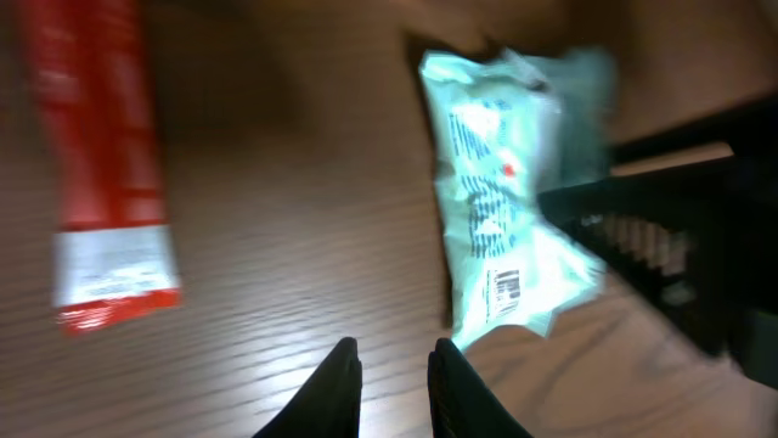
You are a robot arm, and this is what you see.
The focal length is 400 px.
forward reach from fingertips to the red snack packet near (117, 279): 4 cm
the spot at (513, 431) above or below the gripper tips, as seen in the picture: below
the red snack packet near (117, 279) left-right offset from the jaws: 9 cm to the left
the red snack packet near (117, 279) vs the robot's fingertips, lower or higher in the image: higher
